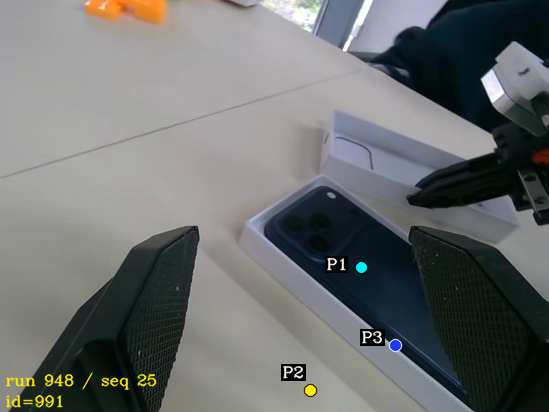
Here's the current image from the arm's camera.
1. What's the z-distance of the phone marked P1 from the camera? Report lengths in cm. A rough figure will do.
19 centimeters
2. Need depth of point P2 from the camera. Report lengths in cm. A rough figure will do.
15 centimeters
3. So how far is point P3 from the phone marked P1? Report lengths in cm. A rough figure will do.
5 centimeters
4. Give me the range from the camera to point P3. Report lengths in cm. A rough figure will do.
16 centimeters
